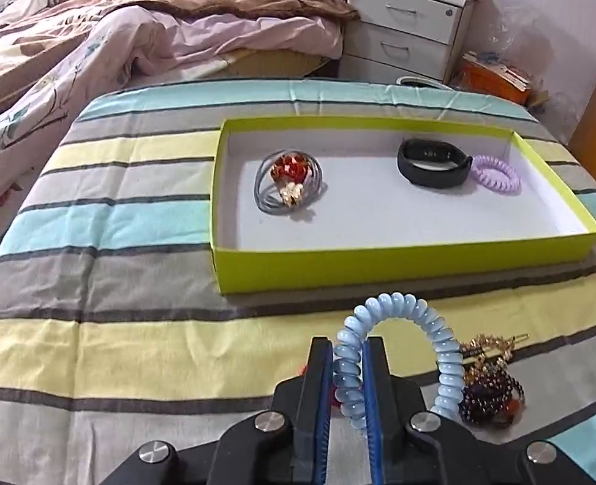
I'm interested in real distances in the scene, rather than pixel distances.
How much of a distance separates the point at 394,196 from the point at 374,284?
0.288 feet

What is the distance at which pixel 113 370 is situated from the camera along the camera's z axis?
6.70 inches

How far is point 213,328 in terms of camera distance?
194mm

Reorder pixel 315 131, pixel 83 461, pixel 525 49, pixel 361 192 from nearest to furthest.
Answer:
pixel 83 461, pixel 361 192, pixel 315 131, pixel 525 49

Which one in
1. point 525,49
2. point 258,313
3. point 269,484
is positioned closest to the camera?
point 269,484

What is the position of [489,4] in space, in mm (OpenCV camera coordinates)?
(756, -1011, 1193)

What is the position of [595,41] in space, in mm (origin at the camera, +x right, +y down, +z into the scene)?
(1200, -869, 1032)

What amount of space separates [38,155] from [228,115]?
1.242 feet

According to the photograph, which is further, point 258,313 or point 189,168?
point 189,168

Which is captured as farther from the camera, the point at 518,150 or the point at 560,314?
the point at 518,150

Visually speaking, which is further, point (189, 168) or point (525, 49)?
point (525, 49)

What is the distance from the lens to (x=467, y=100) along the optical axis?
432 millimetres

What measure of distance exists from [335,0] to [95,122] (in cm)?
109.8

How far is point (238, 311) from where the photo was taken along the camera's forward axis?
0.202 metres

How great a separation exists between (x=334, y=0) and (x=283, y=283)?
1.266 meters

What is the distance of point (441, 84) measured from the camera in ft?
3.718

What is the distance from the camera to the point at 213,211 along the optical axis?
213mm

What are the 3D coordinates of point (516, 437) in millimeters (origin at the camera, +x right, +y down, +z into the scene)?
(109, 101, 150)

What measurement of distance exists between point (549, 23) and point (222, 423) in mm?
1736

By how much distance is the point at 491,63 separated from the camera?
1260mm

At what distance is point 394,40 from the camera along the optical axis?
1.122 metres

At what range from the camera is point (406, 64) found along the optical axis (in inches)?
45.88

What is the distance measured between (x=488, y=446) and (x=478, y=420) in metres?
0.105
